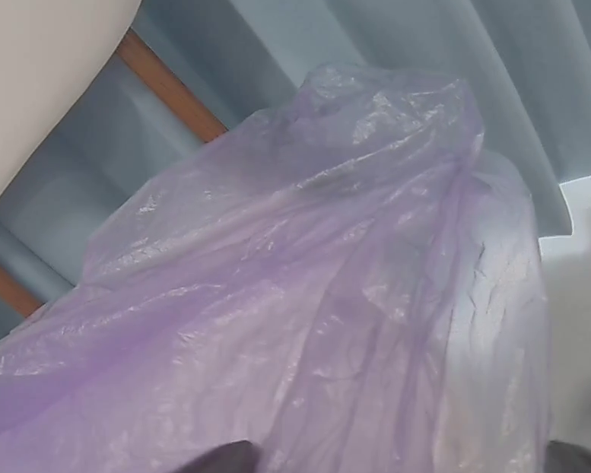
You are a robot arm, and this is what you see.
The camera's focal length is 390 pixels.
please estimate depth for point (58, 72)
(A) 31.4 cm (B) 49.5 cm
A
Work out how far point (31, 294) is from the camera's viewpoint.
(A) 15.0 cm (B) 21.7 cm (C) 45.0 cm (D) 31.2 cm
C
Who is nearer to the camera, point (522, 119) or point (280, 30)?
(A) point (280, 30) (B) point (522, 119)
A
Report the depth value at point (584, 87).
(A) 48.5 cm (B) 13.4 cm (C) 25.5 cm
A
What's the camera's distance to point (265, 92)?
(A) 43.4 cm (B) 69.0 cm
A
Can you tell how far point (309, 45) is from the camera?
(A) 26.0 cm (B) 41.9 cm
B
